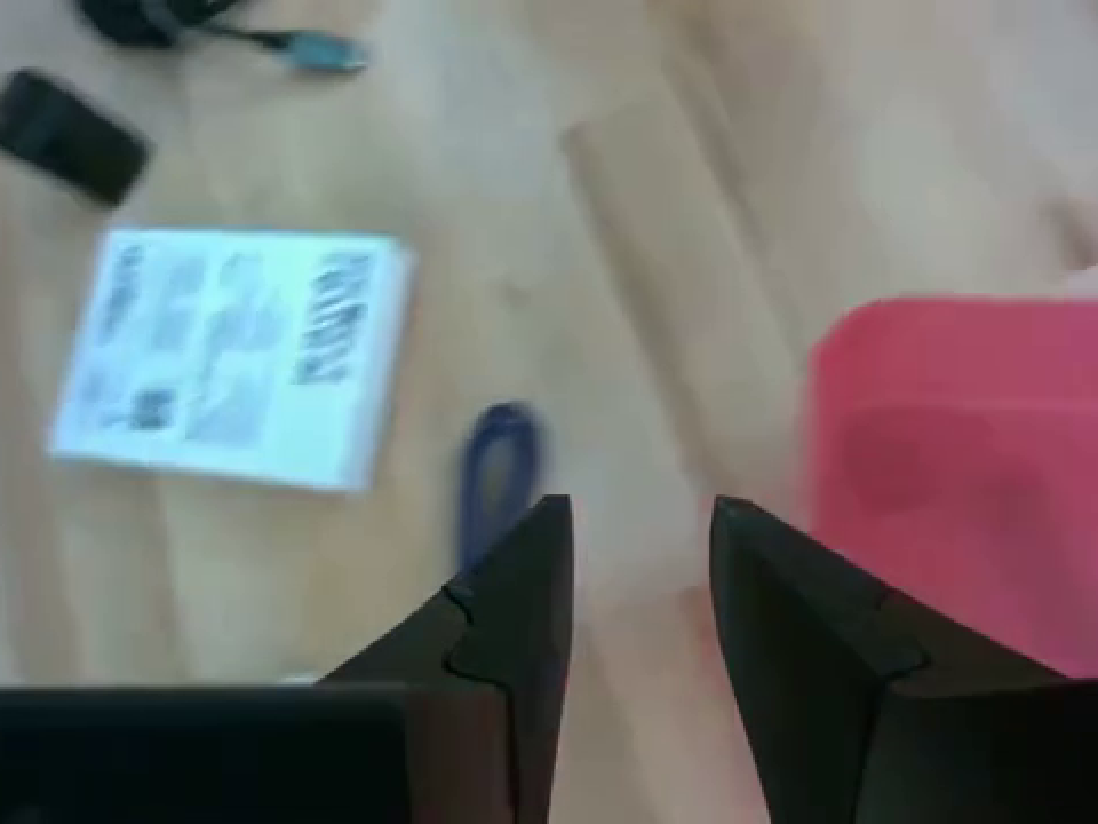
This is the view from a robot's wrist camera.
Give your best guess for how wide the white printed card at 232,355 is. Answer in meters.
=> 0.084 m
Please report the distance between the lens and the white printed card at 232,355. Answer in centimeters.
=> 24.3 cm
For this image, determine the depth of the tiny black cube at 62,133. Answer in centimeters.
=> 26.1 cm
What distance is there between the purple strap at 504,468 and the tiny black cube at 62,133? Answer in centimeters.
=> 19.9 cm
